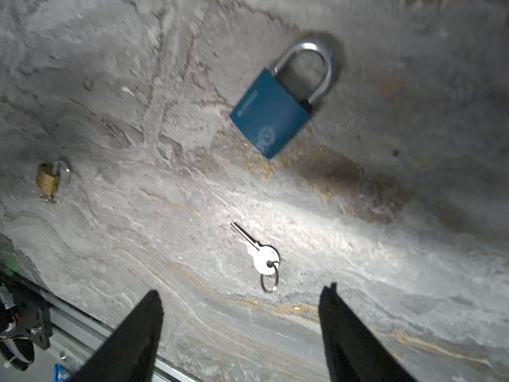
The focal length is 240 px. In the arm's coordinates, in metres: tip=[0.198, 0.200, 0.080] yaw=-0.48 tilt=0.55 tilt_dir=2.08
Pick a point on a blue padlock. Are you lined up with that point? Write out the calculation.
Blue padlock: at (271, 117)
Spot straight below the gripper: (287, 231)
Offset right in the picture ≈ -0.007 m
Offset up in the picture ≈ 0.068 m
Picture right, in the arm's axes = (cos(yaw), sin(yaw)) = (cos(-0.48), sin(-0.48)) = (0.887, -0.462)
Picture up, in the arm's axes = (-sin(yaw), cos(yaw)) = (0.462, 0.887)
Move = offset right · picture right + offset up · picture up = -0.007 · (0.887, -0.462) + 0.068 · (0.462, 0.887) = (0.025, 0.064) m
Goal = tip + move = (0.198, 0.200) + (0.025, 0.064) = (0.223, 0.264) m
Length of the move = √(0.025² + 0.064²) = 0.069 m
Lined up (within 0.02 m)? 0.069 ≥ 0.02, so no
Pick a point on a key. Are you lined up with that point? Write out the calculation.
Key: at (258, 250)
Spot straight below the gripper: (287, 231)
Offset right in the picture ≈ -0.021 m
Offset up in the picture ≈ -0.018 m
Picture right, in the arm's axes = (cos(yaw), sin(yaw)) = (cos(-0.48), sin(-0.48)) = (0.887, -0.462)
Picture up, in the arm's axes = (-sin(yaw), cos(yaw)) = (0.462, 0.887)
Move = offset right · picture right + offset up · picture up = -0.021 · (0.887, -0.462) + (-0.018) · (0.462, 0.887) = (-0.027, -0.006) m
Goal = tip + move = (0.198, 0.200) + (-0.027, -0.006) = (0.171, 0.194) m
Length of the move = √((-0.027)² + (-0.006)²) = 0.028 m
Lined up (within 0.02 m)? 0.028 ≥ 0.02, so no
